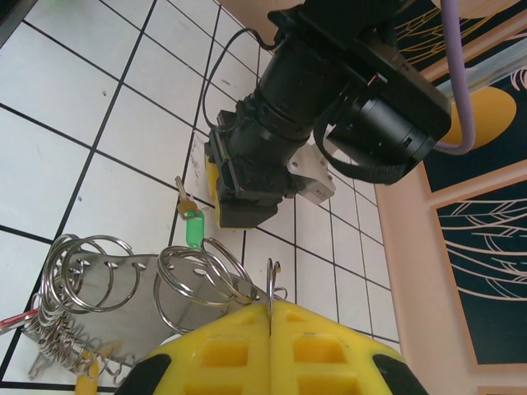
(1) Hey, is the green key tag within 20 centimeters of your fingertips right now?
Solution: no
